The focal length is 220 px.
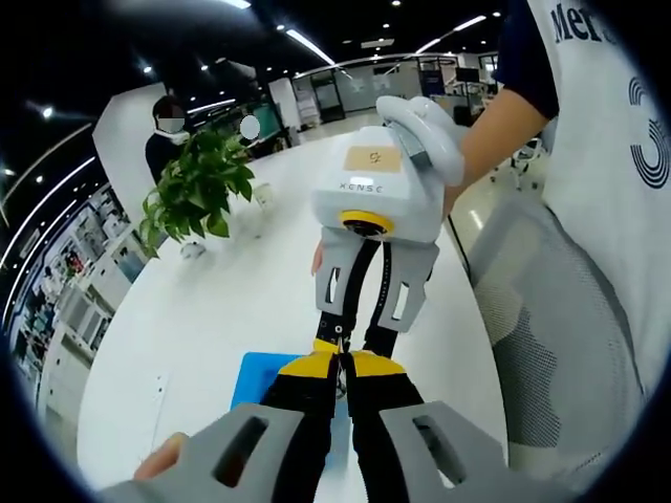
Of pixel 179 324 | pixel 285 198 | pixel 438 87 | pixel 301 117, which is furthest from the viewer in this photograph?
pixel 301 117

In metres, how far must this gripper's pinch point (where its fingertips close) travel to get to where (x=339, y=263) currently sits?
0.07

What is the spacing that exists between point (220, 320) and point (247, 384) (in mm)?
198

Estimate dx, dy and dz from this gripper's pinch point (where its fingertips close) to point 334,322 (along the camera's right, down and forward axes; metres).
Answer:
(-0.007, -0.008, 0.042)

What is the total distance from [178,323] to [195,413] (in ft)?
0.83

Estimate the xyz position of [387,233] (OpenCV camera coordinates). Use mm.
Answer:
(24, -10, 110)

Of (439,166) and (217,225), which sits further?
(217,225)

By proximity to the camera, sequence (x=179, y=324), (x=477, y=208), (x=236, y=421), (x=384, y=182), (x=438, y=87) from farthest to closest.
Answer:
(x=438, y=87), (x=477, y=208), (x=179, y=324), (x=384, y=182), (x=236, y=421)

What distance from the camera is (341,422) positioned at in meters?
0.22

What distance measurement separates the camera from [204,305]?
448 millimetres

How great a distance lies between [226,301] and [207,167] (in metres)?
0.33

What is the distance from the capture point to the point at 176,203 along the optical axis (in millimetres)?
425

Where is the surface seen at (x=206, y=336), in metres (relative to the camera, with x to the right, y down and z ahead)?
(-0.277, 0.174, 0.375)

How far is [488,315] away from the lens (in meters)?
0.30

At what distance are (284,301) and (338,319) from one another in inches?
10.64

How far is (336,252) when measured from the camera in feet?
0.54

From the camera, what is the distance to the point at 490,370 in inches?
8.36

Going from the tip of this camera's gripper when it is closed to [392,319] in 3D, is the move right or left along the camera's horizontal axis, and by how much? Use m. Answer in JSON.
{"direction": "right", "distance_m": 0.033}

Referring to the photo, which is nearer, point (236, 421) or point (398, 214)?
point (236, 421)

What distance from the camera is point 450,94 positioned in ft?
11.79

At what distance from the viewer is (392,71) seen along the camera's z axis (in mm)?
4279

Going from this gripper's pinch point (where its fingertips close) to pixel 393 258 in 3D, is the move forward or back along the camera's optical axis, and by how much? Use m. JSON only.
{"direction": "forward", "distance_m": 0.033}

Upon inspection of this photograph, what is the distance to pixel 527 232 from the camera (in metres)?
0.23

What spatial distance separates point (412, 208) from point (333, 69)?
21.934ft

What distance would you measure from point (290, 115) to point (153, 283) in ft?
21.23

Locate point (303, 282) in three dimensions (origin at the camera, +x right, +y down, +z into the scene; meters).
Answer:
(-0.072, 0.058, 0.431)

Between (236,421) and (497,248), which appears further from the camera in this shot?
(497,248)
